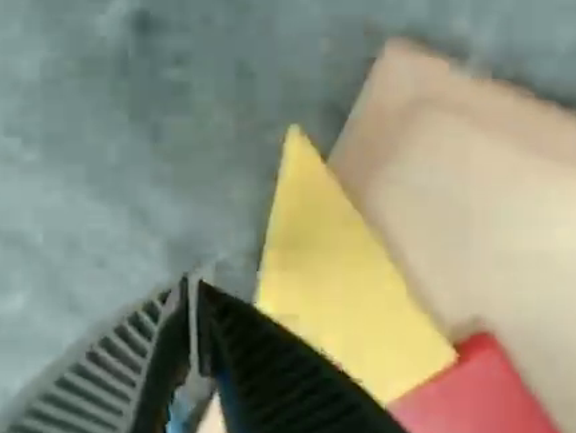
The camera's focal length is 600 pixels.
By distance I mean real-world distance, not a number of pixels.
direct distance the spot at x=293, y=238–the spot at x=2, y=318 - 9.5 centimeters
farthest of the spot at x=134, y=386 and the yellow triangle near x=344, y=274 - the yellow triangle near x=344, y=274
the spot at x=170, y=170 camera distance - 16.2 centimeters
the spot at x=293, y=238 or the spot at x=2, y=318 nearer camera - the spot at x=293, y=238
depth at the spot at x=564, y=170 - 14.3 centimeters
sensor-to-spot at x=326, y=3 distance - 13.5 centimeters
